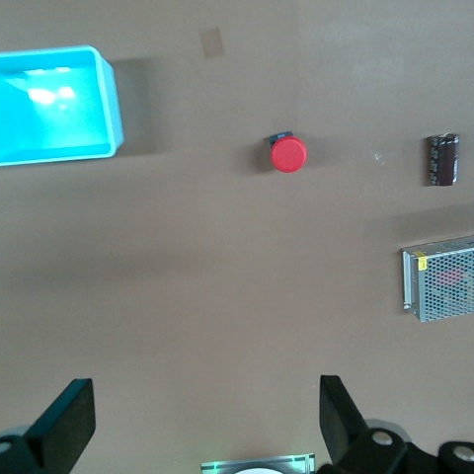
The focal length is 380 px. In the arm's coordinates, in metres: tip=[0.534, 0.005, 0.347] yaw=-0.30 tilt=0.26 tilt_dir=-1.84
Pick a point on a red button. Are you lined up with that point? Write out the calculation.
Red button: at (287, 153)
Going straight down, the gripper lands at: (222, 197)
Gap right in the picture ≈ 0.073 m
Gap up in the picture ≈ 0.063 m
Picture right, in the arm's axes = (cos(yaw), sin(yaw)) = (cos(-0.30), sin(-0.30)) = (0.955, -0.296)
Picture up, in the arm's axes = (-sin(yaw), cos(yaw)) = (0.296, 0.955)
Move = gap right * picture right + gap up * picture up = 0.073 * (0.955, -0.296) + 0.063 * (0.296, 0.955) = (0.088, 0.039) m
Goal = tip + move = (0.534, 0.005) + (0.088, 0.039) = (0.622, 0.044) m
Distance to move = sqrt(0.088^2 + 0.039^2) = 0.096 m
Lined up (within 0.02 m)? 0.096 >= 0.02, so no
